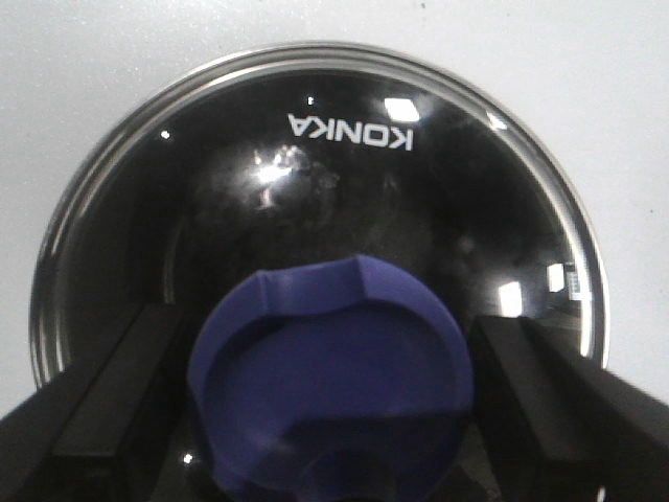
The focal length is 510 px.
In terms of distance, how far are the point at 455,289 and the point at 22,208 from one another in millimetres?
197

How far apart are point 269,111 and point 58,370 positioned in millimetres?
94

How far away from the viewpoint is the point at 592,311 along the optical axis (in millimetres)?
149

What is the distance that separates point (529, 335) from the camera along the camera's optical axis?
0.336ft

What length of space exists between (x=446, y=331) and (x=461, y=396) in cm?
1.3

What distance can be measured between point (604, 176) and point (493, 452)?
0.183 m

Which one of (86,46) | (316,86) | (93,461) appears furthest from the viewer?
(86,46)

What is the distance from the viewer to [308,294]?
0.305 feet

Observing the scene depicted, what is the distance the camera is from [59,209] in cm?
14.5

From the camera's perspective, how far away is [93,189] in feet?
0.473

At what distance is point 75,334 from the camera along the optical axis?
0.147m

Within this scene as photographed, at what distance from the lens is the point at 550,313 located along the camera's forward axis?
14.7 centimetres

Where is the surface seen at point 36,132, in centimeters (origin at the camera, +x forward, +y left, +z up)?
(23.1, 13.3, 4.3)

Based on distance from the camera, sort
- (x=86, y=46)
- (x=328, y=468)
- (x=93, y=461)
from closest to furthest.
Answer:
(x=93, y=461) → (x=328, y=468) → (x=86, y=46)

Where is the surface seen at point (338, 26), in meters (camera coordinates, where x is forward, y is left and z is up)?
(0.229, -0.001, 0.090)

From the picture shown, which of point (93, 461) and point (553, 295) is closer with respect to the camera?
point (93, 461)

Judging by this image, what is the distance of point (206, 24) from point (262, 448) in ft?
0.630

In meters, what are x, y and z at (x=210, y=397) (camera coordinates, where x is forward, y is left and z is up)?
(0.093, 0.022, -0.030)

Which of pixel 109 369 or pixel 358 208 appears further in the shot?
pixel 358 208

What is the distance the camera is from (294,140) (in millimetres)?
146

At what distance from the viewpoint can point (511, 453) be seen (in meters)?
0.088

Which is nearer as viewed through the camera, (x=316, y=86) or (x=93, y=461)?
(x=93, y=461)
